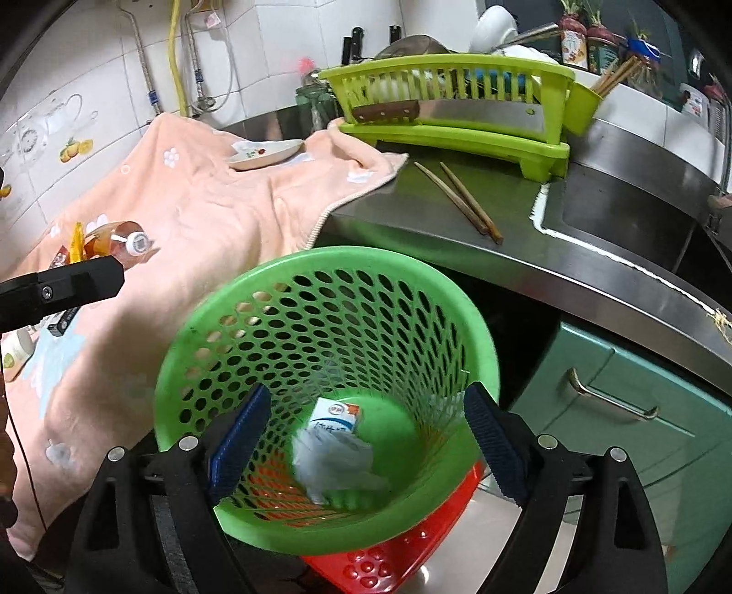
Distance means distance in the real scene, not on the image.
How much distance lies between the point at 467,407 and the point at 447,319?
13.1 centimetres

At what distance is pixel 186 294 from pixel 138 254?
11.5 centimetres

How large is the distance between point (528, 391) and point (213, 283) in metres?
0.37

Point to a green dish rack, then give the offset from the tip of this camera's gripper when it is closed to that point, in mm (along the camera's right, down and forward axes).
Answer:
(458,105), offset (125, -314, 161)

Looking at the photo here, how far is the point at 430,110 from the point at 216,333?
1.322ft

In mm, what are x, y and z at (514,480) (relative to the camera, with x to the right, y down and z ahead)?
(42, 48, 61)

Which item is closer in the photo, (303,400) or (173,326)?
(173,326)

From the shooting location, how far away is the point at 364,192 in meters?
0.32

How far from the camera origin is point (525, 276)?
0.659ft

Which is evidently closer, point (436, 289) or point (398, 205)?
point (436, 289)

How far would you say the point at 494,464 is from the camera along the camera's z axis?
7.5 centimetres

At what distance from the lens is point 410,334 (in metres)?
0.30

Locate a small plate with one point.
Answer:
[266, 153]

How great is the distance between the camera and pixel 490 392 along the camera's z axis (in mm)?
155

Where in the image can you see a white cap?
(139, 243)

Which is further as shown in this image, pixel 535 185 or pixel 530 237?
pixel 535 185

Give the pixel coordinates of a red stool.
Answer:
(412,548)

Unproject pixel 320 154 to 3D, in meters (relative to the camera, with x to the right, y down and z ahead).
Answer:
(-0.091, -0.319, 0.506)

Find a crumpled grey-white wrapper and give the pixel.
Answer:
(334, 466)

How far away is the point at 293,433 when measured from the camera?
1.221 ft

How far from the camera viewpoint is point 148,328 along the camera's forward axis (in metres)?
0.22

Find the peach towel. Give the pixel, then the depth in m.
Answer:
[206,206], 0.371 m

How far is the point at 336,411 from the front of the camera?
1.231 ft
